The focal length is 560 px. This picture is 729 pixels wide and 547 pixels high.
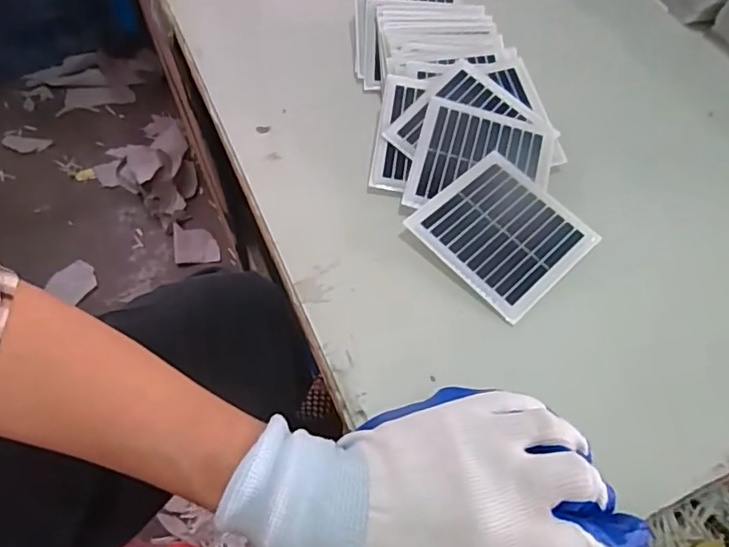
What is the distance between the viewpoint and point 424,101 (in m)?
0.420

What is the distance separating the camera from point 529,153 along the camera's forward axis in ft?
1.345

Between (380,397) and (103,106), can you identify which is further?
(103,106)

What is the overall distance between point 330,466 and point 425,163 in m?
0.225

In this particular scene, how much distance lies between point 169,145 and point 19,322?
4.453 feet

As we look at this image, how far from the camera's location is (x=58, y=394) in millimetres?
245

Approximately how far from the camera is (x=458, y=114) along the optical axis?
16.38 inches

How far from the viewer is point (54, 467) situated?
14.91 inches

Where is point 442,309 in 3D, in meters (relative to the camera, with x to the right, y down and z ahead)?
(0.049, 0.023, 0.354)

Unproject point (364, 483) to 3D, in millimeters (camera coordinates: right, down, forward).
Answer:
(0, 92, 247)

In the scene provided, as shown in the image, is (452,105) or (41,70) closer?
(452,105)

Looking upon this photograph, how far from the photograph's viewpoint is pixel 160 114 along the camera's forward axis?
1577 millimetres

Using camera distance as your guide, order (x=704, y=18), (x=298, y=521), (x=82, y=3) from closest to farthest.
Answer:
(x=298, y=521)
(x=704, y=18)
(x=82, y=3)

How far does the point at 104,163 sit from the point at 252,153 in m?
1.224

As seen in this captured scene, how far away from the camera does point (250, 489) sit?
0.786 feet

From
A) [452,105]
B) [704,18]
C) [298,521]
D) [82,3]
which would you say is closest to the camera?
[298,521]

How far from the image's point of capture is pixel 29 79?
64.39 inches

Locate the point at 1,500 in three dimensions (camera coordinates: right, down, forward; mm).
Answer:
(-240, 150, 370)

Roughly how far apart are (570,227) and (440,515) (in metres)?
0.227

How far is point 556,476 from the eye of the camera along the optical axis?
9.35 inches

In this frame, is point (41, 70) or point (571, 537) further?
point (41, 70)

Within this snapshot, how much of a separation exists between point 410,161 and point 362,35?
0.501 ft

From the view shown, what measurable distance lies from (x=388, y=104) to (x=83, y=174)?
127.5 cm
